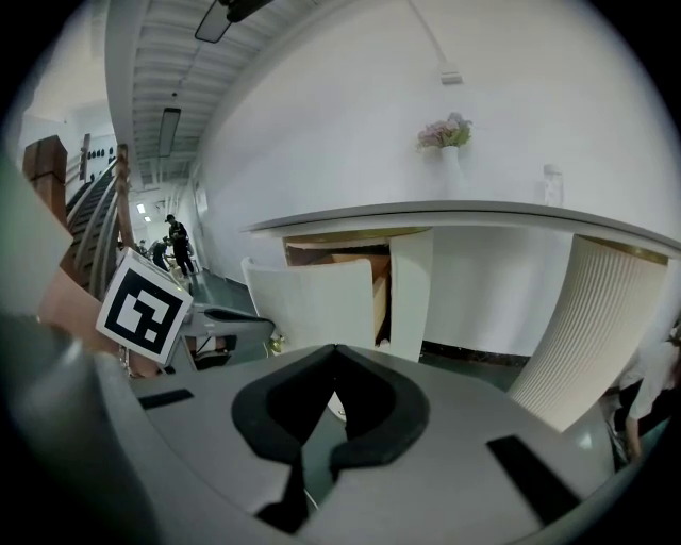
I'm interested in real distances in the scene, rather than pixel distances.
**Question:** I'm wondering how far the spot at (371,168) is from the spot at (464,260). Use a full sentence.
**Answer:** As the crow flies, the spot at (464,260) to the spot at (371,168) is 0.573m.

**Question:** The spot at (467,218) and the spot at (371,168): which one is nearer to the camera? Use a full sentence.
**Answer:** From the camera's viewpoint, the closer of the spot at (467,218) and the spot at (371,168) is the spot at (467,218).

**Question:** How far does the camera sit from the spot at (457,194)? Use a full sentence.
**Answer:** In this image, the depth of the spot at (457,194) is roughly 0.443m.

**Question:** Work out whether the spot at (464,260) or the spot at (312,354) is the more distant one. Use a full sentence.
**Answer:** From the camera's viewpoint, the farther of the spot at (464,260) and the spot at (312,354) is the spot at (464,260).

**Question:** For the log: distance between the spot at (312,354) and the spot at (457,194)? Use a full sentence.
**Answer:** Taking depth into account, the spot at (312,354) and the spot at (457,194) are 0.620m apart.

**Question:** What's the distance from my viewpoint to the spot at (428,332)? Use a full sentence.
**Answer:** As far as I can tell, the spot at (428,332) is 0.762m from the camera.

